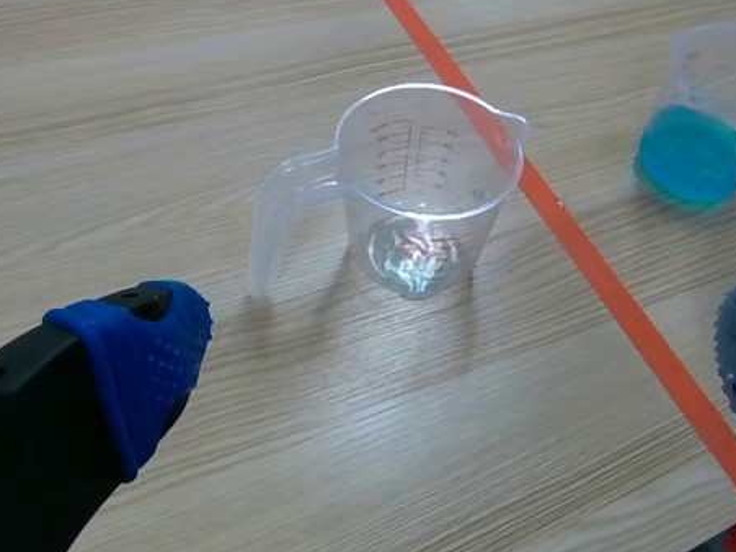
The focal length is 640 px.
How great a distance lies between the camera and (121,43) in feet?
1.590

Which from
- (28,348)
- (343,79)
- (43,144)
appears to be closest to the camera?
(28,348)

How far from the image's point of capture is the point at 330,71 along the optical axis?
483 millimetres

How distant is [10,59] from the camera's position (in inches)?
18.29

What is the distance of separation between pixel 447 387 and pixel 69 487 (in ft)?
0.876

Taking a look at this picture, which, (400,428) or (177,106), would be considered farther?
(177,106)

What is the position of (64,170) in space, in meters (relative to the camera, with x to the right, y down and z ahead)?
(-0.187, -0.065, 0.409)

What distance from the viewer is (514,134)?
0.320m

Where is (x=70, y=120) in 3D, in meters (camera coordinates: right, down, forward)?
(-0.195, -0.103, 0.435)

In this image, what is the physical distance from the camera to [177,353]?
102mm

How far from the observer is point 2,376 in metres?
0.078

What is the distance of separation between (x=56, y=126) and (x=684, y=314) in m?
0.414

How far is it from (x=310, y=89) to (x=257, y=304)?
187 millimetres

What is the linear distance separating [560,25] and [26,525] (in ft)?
1.846

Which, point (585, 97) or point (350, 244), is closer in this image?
point (350, 244)

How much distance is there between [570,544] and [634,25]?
1.487ft

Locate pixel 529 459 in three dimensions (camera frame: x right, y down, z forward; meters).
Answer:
(0.081, 0.093, 0.317)

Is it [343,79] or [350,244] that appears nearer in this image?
[350,244]

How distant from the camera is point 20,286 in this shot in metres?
0.360

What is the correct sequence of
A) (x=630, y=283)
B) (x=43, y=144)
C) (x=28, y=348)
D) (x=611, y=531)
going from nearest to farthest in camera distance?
1. (x=28, y=348)
2. (x=611, y=531)
3. (x=630, y=283)
4. (x=43, y=144)

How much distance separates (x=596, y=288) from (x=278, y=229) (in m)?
0.191

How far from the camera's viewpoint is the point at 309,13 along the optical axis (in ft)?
1.716

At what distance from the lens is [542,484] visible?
0.310m
